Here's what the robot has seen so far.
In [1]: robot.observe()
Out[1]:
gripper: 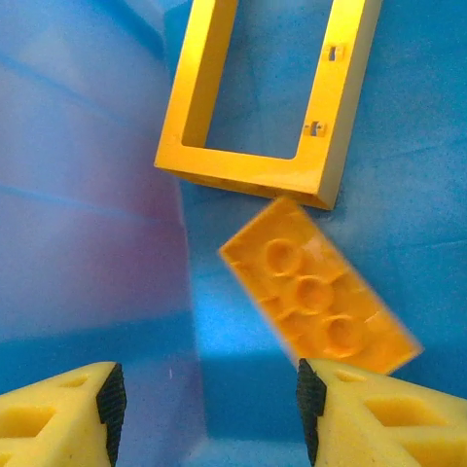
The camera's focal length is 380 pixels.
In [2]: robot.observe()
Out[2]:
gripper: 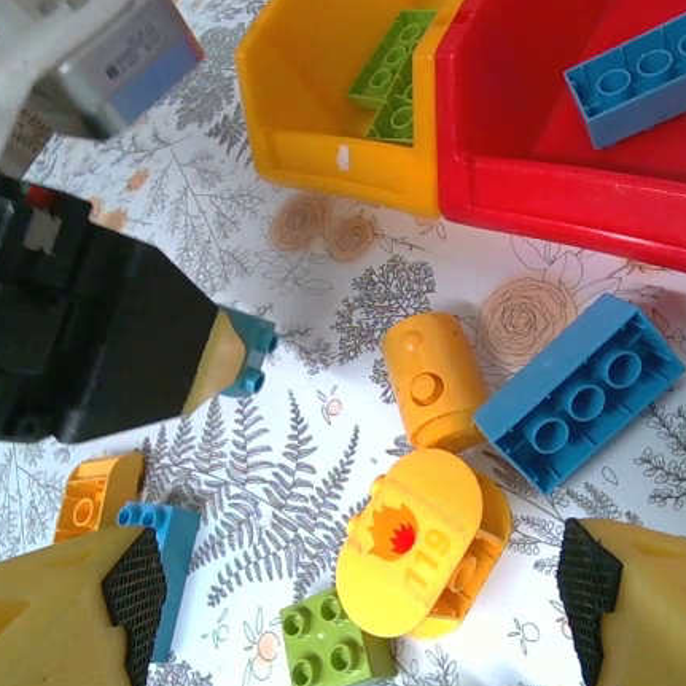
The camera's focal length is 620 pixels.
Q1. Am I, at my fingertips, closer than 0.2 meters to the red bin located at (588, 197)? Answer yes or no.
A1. Yes.

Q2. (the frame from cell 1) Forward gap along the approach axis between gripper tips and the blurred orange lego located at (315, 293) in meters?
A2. 0.036 meters forward.

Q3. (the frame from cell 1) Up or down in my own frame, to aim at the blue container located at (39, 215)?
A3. Up.

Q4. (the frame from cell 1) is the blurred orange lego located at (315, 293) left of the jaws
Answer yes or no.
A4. No.

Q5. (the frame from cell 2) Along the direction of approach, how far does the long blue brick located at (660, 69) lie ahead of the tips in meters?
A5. I'd say 0.199 meters.

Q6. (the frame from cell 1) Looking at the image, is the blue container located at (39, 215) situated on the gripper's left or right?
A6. Pretty sure it's left.

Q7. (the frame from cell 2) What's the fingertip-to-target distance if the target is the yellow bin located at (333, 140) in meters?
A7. Something like 0.230 meters.

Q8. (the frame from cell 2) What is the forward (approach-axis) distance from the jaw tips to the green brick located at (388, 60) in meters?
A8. Around 0.304 meters forward.

